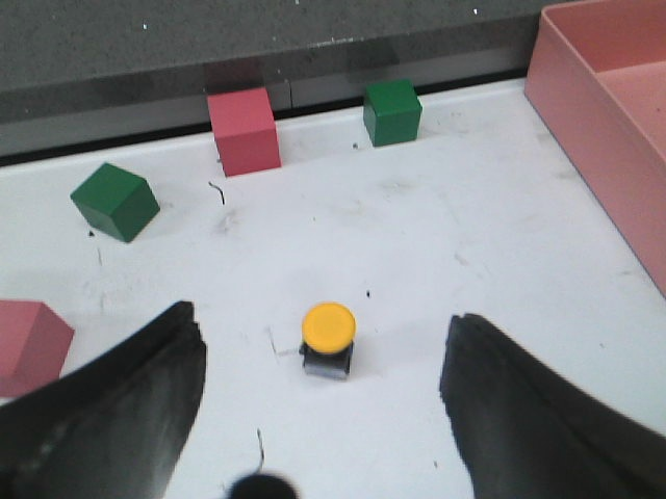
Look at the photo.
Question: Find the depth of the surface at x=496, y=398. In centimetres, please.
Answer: 9.3

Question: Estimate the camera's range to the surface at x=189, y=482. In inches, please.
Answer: 14.5

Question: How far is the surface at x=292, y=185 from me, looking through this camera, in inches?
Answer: 20.7

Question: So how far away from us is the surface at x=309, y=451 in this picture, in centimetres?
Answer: 38.0

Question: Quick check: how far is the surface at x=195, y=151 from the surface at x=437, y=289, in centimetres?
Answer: 29.4

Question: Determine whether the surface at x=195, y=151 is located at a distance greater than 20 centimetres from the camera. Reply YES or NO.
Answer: YES

